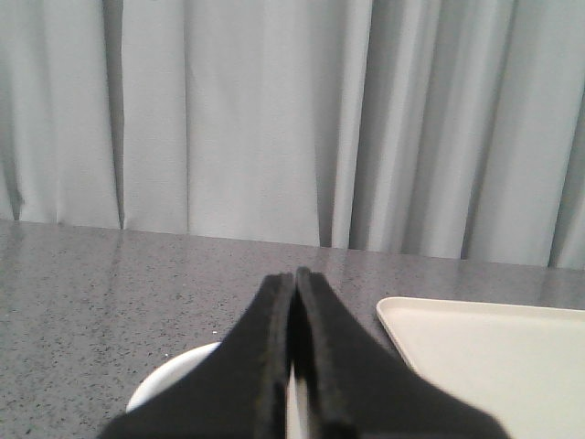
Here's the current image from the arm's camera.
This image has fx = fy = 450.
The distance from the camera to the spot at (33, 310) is 37.7 cm.
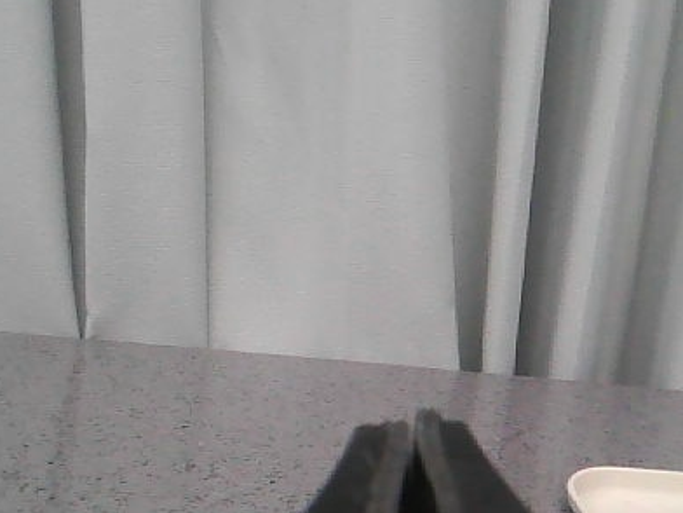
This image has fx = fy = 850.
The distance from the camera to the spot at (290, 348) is 65.2 cm.
